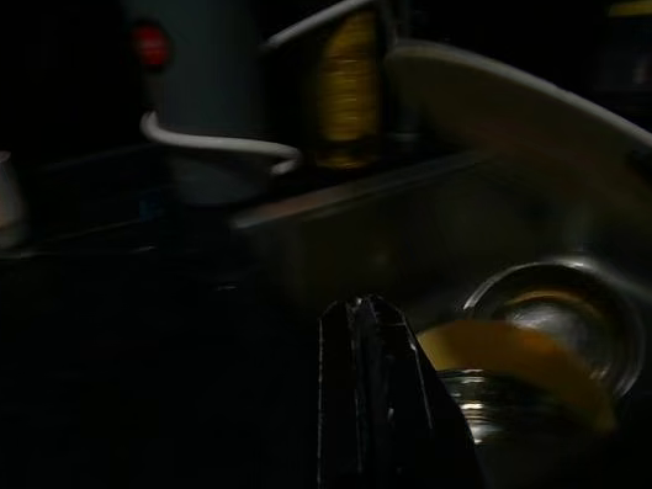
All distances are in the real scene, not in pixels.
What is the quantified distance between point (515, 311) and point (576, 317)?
5.8 centimetres

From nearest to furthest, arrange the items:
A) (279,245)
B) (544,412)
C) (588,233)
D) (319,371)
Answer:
(319,371), (544,412), (279,245), (588,233)

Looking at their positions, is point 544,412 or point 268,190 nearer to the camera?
point 544,412

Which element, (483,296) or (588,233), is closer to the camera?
(483,296)

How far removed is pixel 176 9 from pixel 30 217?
0.251 meters

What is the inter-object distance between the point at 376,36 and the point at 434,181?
0.542 feet

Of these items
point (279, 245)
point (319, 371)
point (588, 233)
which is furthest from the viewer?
point (588, 233)

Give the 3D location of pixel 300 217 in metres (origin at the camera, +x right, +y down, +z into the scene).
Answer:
(-0.026, -0.027, 0.504)

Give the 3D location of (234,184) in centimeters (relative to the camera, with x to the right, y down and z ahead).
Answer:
(-8.7, -5.7, 47.8)

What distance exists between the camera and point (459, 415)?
0.233ft

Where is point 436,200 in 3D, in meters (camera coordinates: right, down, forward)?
(0.125, -0.050, 0.570)

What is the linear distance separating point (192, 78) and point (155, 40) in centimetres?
4.1

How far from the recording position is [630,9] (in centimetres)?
66.1

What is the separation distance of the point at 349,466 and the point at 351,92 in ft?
1.650

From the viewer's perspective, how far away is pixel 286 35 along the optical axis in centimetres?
48.7

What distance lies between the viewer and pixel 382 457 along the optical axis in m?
0.065

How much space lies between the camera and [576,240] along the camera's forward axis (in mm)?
643

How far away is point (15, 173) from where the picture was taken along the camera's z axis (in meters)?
0.501

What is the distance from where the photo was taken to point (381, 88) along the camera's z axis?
54.8cm

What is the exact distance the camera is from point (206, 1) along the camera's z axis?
16.04 inches

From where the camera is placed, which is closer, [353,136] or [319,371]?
[319,371]

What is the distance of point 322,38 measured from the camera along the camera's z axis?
20.03 inches

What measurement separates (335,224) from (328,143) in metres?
0.094
